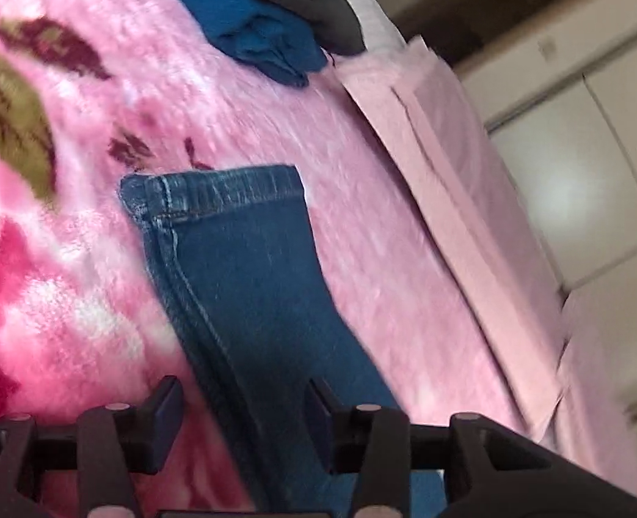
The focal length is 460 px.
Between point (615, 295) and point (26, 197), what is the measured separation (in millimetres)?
2517

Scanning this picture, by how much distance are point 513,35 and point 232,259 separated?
2.279 meters

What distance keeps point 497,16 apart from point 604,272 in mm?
2051

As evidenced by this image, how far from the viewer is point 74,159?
0.155 metres

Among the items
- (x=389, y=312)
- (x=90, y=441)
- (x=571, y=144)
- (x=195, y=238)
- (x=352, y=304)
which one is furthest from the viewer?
(x=571, y=144)

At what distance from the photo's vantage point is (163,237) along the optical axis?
16.6 centimetres

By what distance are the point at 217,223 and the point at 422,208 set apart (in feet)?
1.855

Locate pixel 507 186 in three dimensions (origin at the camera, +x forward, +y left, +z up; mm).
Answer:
(827, -371, 142)

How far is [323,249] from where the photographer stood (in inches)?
13.51

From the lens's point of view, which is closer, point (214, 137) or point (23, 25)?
point (23, 25)

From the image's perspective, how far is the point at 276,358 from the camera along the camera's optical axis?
0.202 m

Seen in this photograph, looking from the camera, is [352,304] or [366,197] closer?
[352,304]

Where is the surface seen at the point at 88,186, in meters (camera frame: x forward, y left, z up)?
(0.157, 0.087, 0.029)

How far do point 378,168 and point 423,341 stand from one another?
32.8 cm

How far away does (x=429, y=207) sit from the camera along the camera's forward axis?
72.2 cm

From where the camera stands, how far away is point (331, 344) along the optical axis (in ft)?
0.824

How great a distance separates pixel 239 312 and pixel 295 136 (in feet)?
0.950

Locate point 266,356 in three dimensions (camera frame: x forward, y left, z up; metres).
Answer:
(0.195, 0.022, -0.043)

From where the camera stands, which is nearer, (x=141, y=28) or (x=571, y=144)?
(x=141, y=28)

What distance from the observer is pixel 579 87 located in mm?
1884

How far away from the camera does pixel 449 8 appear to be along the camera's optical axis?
297.0 centimetres

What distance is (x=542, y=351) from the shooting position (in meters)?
0.739

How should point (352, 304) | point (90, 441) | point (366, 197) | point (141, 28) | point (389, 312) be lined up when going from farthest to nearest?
point (366, 197) → point (389, 312) → point (352, 304) → point (141, 28) → point (90, 441)
